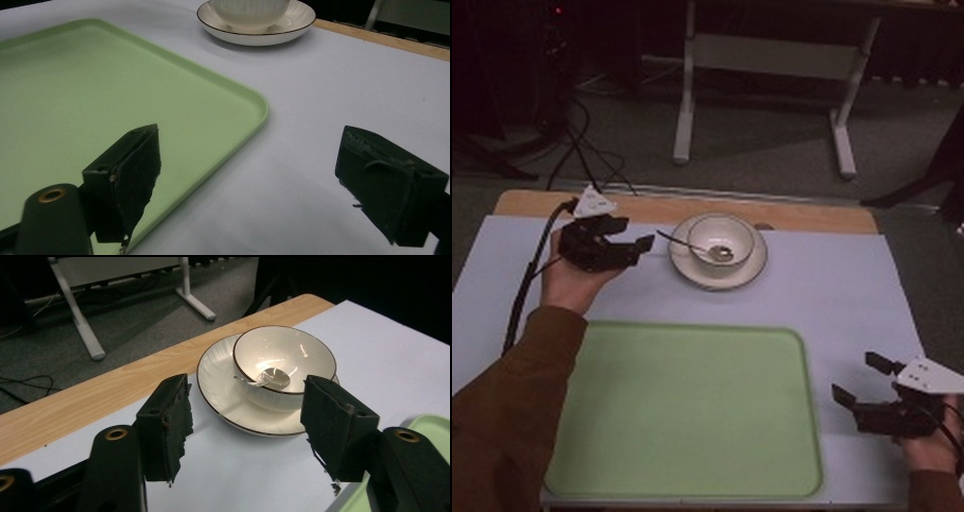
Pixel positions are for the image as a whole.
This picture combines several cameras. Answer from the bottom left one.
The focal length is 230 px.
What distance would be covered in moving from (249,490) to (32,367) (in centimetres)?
144.7

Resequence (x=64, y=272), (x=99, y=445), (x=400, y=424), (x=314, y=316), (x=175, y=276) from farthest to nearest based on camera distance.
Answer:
1. (x=175, y=276)
2. (x=64, y=272)
3. (x=314, y=316)
4. (x=400, y=424)
5. (x=99, y=445)

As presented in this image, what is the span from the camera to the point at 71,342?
1.366 m

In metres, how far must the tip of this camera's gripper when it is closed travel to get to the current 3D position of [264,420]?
0.160

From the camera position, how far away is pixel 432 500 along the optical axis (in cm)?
4.7

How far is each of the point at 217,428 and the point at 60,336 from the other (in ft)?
5.060

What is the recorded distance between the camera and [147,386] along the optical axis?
34.0 centimetres

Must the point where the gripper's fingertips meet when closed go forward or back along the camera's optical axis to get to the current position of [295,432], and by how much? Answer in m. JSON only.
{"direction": "forward", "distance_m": 0.126}

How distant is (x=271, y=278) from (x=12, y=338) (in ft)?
5.227

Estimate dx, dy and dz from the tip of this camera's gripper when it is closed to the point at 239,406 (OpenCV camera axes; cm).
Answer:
(0.8, 2.1, 17.3)

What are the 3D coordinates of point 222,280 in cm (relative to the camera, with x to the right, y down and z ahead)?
(-2.5, -91.6, 202.9)

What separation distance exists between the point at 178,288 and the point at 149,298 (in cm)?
25.0

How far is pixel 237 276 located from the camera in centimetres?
211.4

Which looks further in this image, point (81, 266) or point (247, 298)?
point (247, 298)

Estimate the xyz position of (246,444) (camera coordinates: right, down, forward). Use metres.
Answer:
(0.024, 0.068, 0.261)

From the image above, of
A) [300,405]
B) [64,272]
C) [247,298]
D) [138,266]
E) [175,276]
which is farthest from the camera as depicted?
[175,276]

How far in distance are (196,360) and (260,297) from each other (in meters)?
1.155

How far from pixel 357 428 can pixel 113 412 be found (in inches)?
11.87

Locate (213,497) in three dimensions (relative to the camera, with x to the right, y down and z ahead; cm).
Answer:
(-1.1, 10.8, 22.0)

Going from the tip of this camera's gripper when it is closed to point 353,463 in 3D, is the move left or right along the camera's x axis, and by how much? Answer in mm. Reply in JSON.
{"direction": "right", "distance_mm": 34}

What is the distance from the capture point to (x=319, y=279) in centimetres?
110.3

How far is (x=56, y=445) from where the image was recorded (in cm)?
24.9

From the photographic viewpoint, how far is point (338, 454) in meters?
0.078

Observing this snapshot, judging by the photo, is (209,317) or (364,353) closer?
(364,353)

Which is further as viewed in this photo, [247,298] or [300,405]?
[247,298]

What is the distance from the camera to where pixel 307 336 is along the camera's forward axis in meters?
0.286

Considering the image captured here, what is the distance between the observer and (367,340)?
415mm
